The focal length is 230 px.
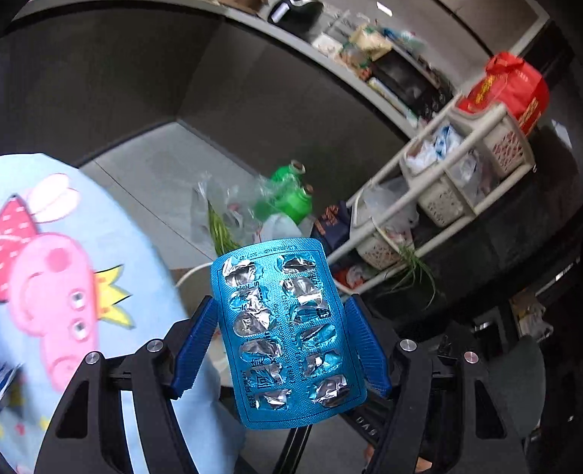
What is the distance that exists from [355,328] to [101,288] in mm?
211

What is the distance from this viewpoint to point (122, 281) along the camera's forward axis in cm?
17.3

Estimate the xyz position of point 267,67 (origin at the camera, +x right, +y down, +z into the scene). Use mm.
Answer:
(-108, -827, 912)

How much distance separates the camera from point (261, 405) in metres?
0.090

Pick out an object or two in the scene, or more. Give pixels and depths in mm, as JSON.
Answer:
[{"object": "empty blue blister pack", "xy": [284, 336], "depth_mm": 106}]

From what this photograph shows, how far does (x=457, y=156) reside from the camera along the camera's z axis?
18.78 inches

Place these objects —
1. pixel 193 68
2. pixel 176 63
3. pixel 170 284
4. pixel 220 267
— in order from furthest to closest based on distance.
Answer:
pixel 193 68 > pixel 176 63 > pixel 170 284 > pixel 220 267

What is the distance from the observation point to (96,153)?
752mm

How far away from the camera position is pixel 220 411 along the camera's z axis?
17.1 cm

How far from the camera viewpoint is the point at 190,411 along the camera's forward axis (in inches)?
5.67

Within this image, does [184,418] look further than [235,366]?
Yes

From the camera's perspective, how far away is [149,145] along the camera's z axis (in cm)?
101.5

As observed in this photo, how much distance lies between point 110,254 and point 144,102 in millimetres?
1094

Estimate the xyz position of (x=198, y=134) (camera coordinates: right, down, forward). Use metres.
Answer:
(-0.565, -0.638, 1.251)

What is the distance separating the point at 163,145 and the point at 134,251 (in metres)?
1.152

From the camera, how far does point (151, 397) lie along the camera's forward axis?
1.79 inches

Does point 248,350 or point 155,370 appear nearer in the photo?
point 155,370

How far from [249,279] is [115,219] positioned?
0.191 m
